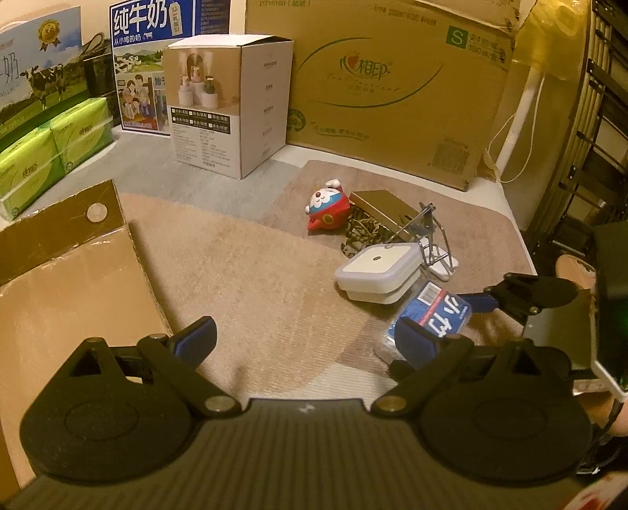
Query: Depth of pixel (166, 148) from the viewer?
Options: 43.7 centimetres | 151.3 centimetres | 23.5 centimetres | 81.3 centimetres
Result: 43.7 centimetres
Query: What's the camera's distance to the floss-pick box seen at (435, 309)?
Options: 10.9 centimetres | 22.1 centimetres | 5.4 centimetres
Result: 22.1 centimetres
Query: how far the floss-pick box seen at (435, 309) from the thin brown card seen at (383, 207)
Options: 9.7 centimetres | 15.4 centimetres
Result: 15.4 centimetres
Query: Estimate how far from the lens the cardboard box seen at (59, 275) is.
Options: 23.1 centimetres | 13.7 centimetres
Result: 23.1 centimetres
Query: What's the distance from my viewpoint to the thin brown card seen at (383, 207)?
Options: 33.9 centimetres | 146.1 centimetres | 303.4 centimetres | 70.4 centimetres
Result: 33.9 centimetres
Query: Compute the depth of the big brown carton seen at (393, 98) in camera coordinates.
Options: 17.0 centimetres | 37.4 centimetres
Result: 37.4 centimetres
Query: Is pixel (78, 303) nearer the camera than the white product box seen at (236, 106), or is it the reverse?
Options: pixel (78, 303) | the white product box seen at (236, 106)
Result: pixel (78, 303)
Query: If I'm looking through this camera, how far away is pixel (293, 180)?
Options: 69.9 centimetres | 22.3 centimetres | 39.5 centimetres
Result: 39.5 centimetres
